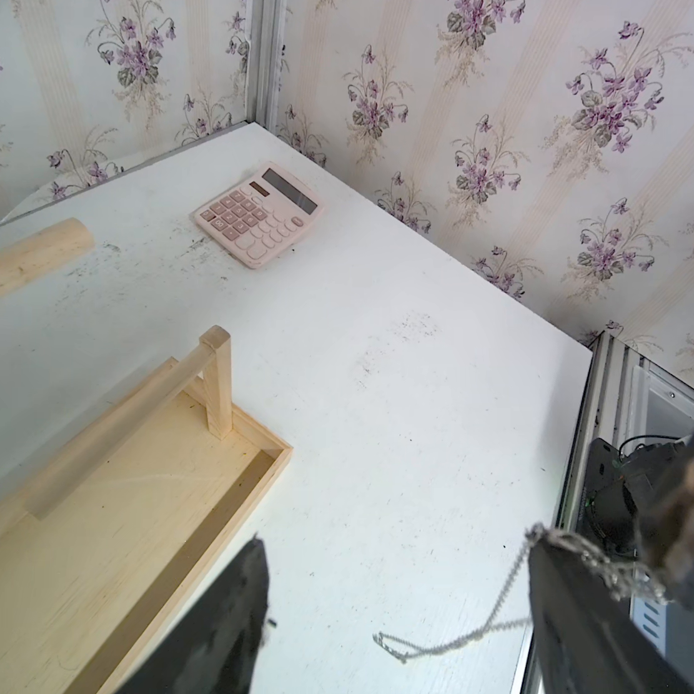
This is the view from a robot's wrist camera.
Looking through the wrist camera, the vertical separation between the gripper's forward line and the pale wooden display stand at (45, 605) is 0.23 metres down.
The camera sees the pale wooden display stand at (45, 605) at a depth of 0.31 metres.
